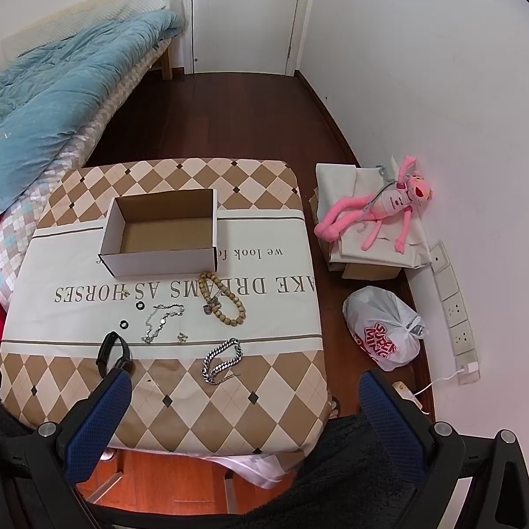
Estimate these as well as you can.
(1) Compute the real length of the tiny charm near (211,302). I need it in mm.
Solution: 93mm
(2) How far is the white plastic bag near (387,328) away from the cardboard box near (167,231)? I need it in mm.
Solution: 636mm
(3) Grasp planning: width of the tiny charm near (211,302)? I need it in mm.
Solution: 52mm
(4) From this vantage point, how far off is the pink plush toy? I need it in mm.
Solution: 685mm
